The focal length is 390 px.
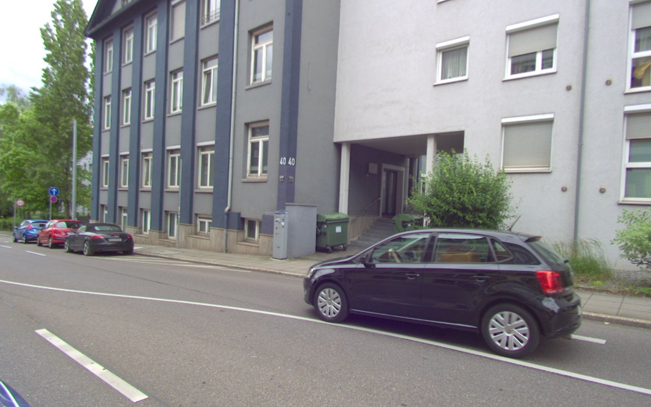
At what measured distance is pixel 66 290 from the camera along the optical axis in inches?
313

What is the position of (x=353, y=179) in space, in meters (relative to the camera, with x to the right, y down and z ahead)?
(1.23, -1.04, 17.44)

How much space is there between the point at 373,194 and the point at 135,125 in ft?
47.5

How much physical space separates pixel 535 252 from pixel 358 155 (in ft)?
43.7

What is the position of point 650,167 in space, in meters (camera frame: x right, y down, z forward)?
(8.09, -0.86, 9.79)

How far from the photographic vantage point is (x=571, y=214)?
10.6m

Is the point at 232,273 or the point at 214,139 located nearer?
the point at 232,273

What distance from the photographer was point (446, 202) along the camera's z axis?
9893 mm

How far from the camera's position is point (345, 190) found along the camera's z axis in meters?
16.1

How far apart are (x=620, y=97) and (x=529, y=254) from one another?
803cm

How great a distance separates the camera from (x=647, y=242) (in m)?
7.62

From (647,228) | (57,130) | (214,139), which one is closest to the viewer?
(647,228)

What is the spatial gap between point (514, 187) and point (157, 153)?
17.4 meters

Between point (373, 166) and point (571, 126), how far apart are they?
894 centimetres

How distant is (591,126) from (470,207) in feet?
13.5

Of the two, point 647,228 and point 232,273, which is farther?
point 232,273

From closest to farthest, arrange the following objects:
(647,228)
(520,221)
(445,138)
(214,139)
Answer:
1. (647,228)
2. (520,221)
3. (445,138)
4. (214,139)

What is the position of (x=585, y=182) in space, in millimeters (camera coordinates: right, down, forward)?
(6927, -533, 10469)

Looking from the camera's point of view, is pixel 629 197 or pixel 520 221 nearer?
pixel 629 197

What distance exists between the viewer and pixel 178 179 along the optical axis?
20338 mm

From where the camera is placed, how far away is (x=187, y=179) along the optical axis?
61.2ft

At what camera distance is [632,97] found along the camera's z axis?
987 centimetres

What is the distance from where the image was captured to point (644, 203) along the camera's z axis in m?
9.65
